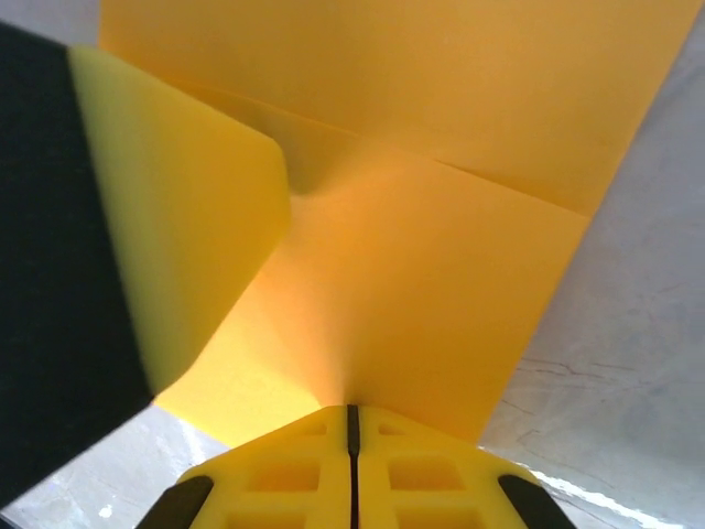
Looking at this photo, what's the depth of the spot at pixel <83, 457>? In cm, please. Answer in JSON. -> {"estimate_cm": 17.5}
i need the depth for the spot at pixel <310, 236>
In cm, please. Answer in JSON. -> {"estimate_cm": 8.4}
In this photo, does the spot at pixel <512, 118> lie less than 10cm from the point the shot was taken from? Answer in JSON. -> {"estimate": true}
Not the pixel distance, the real one: how far is the spot at pixel <83, 457> from the spot at pixel <512, 118>? In cm, please. Answer in JSON. -> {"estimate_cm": 20.0}
Find out if the spot at pixel <163, 439> is farther than 9cm from the camera
Answer in JSON. -> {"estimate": true}
which is deeper the spot at pixel <156, 462> or the spot at pixel <585, 263>
Answer in JSON. -> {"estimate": "spot at pixel <156, 462>"}
How far is the spot at pixel <206, 487> from where the picture was taken? In cm, please. Answer in JSON. -> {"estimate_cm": 6.0}
